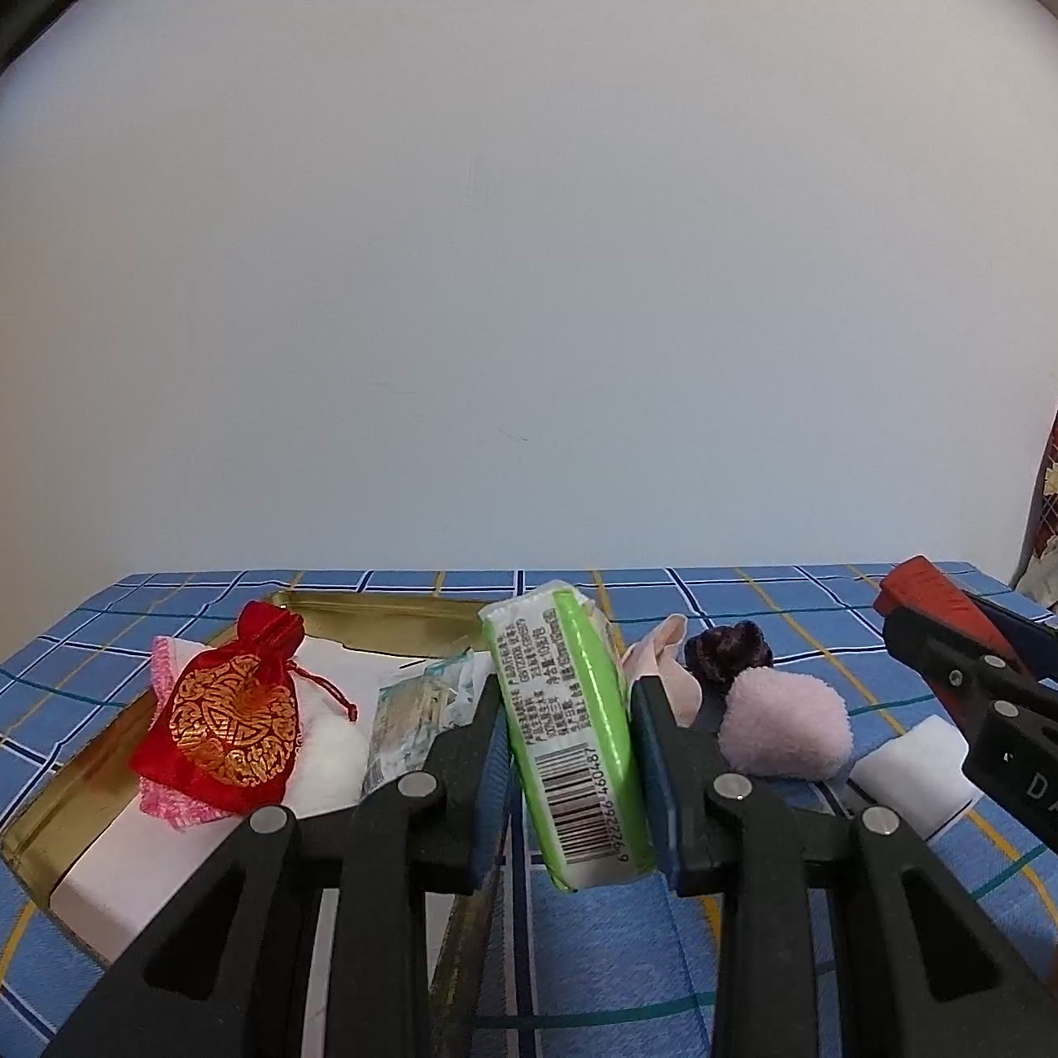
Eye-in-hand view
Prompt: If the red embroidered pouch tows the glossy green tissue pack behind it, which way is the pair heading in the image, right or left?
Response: left

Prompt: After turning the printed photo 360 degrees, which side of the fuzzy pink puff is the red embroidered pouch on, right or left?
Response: left

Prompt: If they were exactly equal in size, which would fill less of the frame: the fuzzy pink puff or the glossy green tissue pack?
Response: the fuzzy pink puff

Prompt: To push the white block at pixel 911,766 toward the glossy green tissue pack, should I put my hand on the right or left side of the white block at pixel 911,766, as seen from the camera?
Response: right

